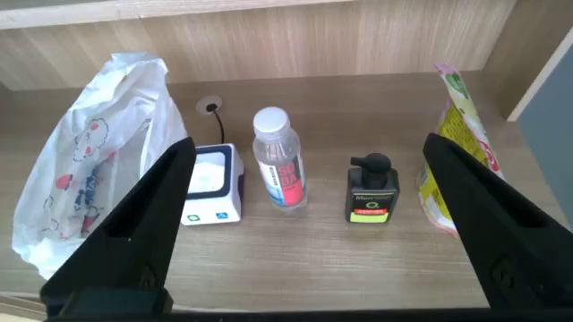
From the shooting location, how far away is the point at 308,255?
0.436 metres

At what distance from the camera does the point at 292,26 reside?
56.6 centimetres

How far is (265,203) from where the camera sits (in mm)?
495

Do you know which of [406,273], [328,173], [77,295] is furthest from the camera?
[328,173]

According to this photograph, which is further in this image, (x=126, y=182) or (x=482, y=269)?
(x=126, y=182)

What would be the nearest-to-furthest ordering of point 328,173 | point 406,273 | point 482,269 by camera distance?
point 482,269
point 406,273
point 328,173

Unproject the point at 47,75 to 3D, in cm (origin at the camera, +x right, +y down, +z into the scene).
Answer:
(-57.1, -20.3, 69.1)

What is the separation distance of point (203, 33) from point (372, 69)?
1.199ft

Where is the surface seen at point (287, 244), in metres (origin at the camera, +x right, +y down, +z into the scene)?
(0.005, 0.132, 0.450)

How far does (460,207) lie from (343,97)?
555 millimetres

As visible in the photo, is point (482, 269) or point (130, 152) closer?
point (482, 269)

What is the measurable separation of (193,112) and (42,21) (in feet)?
0.963

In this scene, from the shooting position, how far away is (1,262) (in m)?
0.467

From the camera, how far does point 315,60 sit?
62.5 centimetres

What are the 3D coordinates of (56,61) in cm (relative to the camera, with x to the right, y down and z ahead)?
(-51.8, -22.4, 65.4)

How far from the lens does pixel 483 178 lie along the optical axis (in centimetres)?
9.3

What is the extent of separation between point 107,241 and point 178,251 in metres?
0.414

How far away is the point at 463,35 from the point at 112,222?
65.7cm

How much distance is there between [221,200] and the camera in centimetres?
43.3

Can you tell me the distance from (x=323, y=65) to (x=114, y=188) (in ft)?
1.586

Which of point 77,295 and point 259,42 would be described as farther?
point 259,42

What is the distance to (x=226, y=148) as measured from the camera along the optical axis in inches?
19.18

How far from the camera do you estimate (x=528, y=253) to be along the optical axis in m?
0.069
